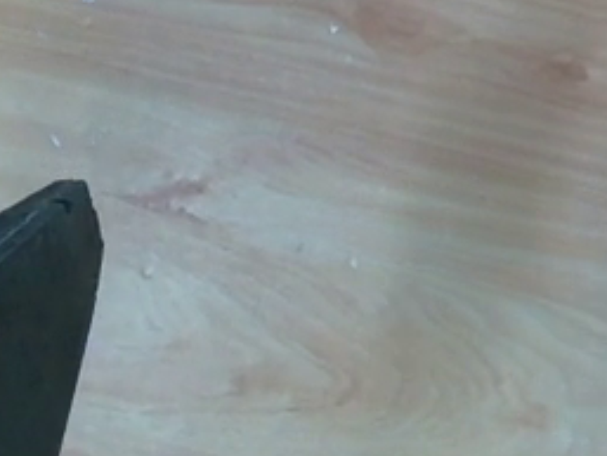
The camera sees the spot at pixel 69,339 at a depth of 14.0 centimeters.
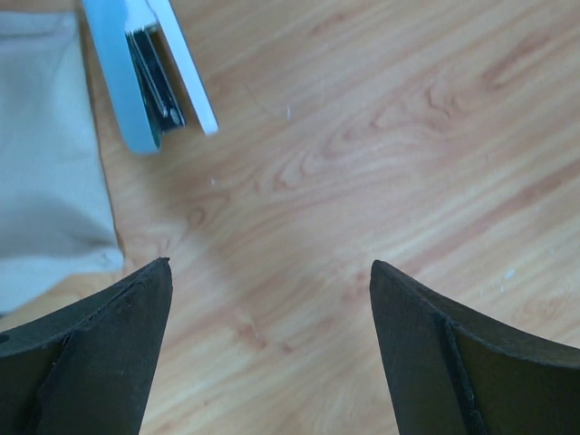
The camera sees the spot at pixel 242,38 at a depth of 22.9 centimeters.
